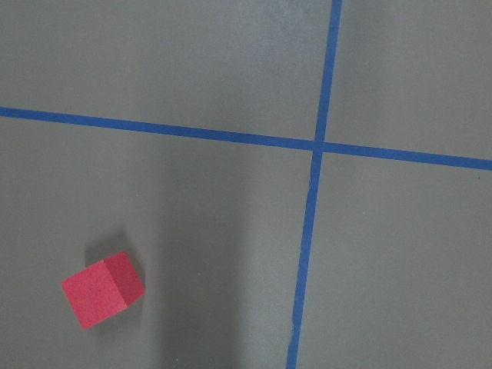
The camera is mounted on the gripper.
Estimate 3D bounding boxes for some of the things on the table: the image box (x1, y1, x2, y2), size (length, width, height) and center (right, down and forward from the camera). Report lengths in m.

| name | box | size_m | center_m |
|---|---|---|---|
| red cube | [61, 251, 145, 329] | [0.053, 0.050, 0.052] | [-0.139, 0.102, 0.357] |

